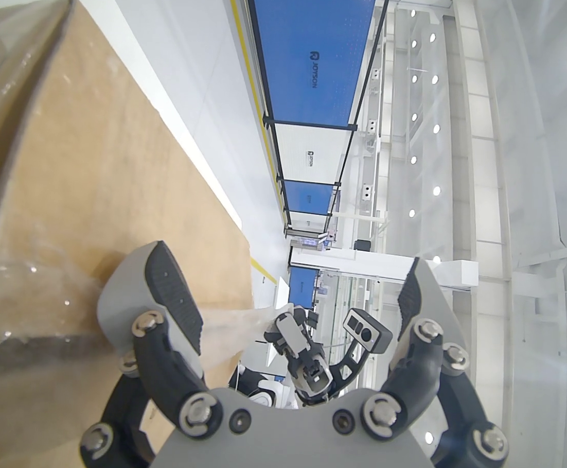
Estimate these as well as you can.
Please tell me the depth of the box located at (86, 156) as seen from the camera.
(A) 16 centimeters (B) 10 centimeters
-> B
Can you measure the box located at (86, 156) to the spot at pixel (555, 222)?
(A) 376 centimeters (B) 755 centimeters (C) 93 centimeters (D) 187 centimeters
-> B
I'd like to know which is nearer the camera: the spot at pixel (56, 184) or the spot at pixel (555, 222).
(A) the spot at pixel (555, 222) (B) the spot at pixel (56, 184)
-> B
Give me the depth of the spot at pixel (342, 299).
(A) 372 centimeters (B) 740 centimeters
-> B
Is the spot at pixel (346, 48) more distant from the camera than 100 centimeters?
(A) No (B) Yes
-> B
